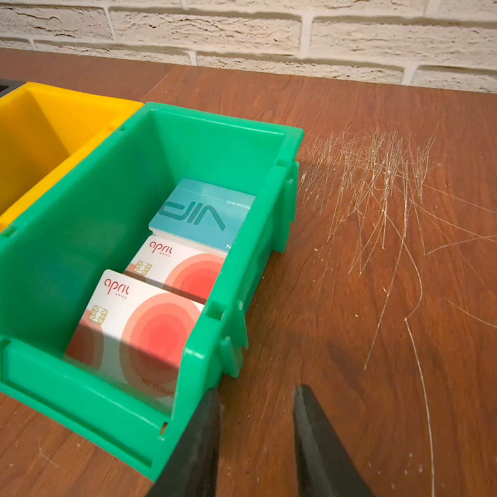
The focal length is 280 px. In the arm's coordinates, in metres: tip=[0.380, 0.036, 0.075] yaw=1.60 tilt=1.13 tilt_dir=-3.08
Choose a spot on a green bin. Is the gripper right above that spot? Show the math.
Green bin: pixel (81, 400)
Going straight down, the gripper lands at: (263, 429)
Offset right in the image ≈ -0.080 m
Offset up in the image ≈ 0.006 m
Image right, in the arm's axes = (cos(yaw), sin(yaw)) = (cos(1.60), sin(1.60)) = (-0.029, 1.000)
Image up, in the arm's axes = (-sin(yaw), cos(yaw)) = (-1.000, -0.029)
Move = offset right × image right + offset up × image up = -0.080 × (-0.029, 1.000) + 0.006 × (-1.000, -0.029) = (-0.004, -0.080) m
Goal = tip + move = (0.380, 0.036) + (-0.004, -0.080) = (0.376, -0.044) m
Length of the move = √((-0.004)² + (-0.080)²) = 0.080 m
Lined up (within 0.02 m)? 0.080 ≥ 0.02, so no
